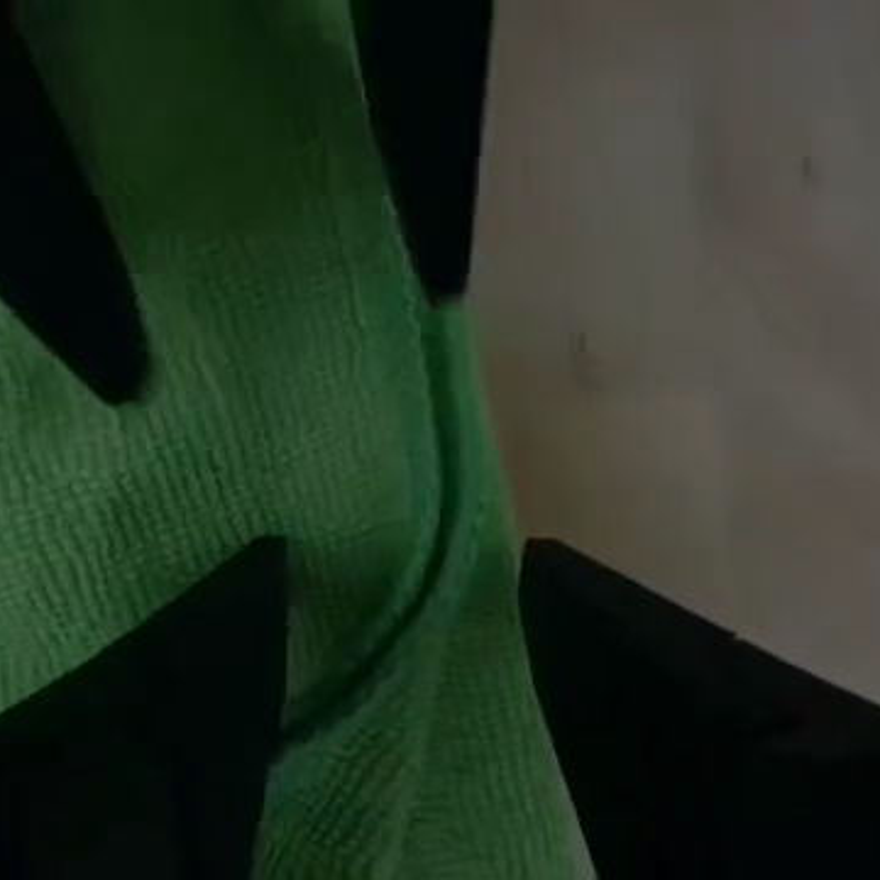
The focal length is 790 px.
Is the closest approach of the TCP's axis to the cloth near (x=45, y=504) within 1.2 in? Answer: no
how far ahead along the gripper direction is the cloth near (x=45, y=504)
Reply in plain English. Answer: 0.8 in or so.
